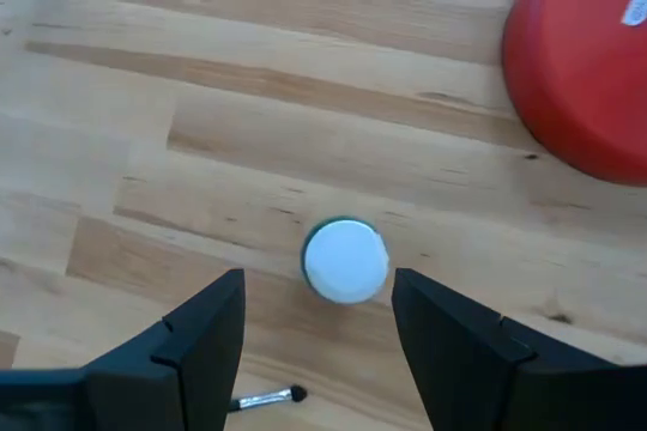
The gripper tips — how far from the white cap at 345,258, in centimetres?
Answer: About 2.0 cm
